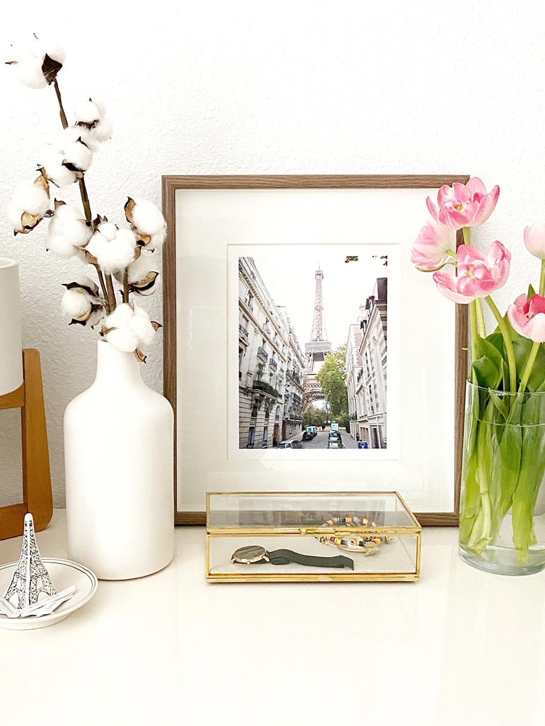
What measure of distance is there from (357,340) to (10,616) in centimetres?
50

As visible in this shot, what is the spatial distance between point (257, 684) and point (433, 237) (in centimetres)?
47

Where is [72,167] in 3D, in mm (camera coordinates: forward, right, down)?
(828, -195, -191)

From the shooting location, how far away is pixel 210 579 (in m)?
0.88

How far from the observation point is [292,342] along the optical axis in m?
1.03

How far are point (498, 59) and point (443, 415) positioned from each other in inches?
16.9

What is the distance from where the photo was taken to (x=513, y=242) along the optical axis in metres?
1.05

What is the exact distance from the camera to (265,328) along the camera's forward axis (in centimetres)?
103

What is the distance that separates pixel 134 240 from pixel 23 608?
364 millimetres

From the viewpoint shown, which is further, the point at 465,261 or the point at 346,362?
the point at 346,362

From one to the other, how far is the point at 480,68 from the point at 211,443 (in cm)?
55

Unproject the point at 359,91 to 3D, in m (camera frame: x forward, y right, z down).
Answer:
(1.00, 0.10, -0.32)

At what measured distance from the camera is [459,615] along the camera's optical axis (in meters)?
0.82

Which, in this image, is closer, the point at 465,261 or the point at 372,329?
the point at 465,261

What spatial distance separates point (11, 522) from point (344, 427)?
1.34 ft

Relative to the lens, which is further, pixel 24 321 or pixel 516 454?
pixel 24 321

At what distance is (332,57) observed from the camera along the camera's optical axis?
100 cm

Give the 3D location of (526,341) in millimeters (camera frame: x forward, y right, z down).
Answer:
(913, 274, -24)

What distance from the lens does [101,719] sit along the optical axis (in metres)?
0.65

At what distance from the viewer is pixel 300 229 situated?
3.33 feet

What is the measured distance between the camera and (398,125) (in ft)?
3.32
